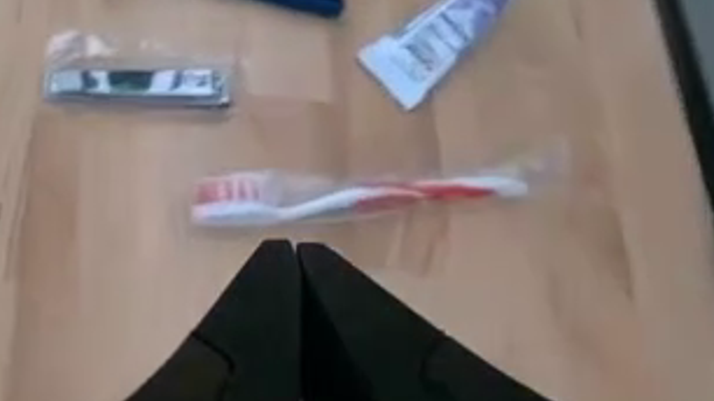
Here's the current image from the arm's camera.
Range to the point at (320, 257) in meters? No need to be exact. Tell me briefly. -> It's about 0.10 m away.
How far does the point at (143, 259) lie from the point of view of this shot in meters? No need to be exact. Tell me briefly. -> Roughly 0.29 m from the viewpoint.
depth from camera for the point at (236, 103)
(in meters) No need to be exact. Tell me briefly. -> About 0.33 m from the camera.
